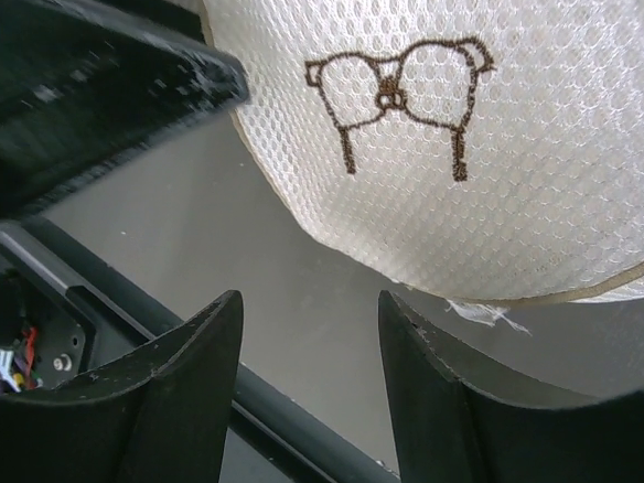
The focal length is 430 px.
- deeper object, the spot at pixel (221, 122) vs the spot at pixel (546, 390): The spot at pixel (221, 122)
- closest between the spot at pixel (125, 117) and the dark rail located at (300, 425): The spot at pixel (125, 117)
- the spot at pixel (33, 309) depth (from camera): 35 cm
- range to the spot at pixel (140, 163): 29 cm
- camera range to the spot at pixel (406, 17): 11 cm
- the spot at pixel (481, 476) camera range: 6 cm
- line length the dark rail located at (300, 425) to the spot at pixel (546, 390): 20 cm
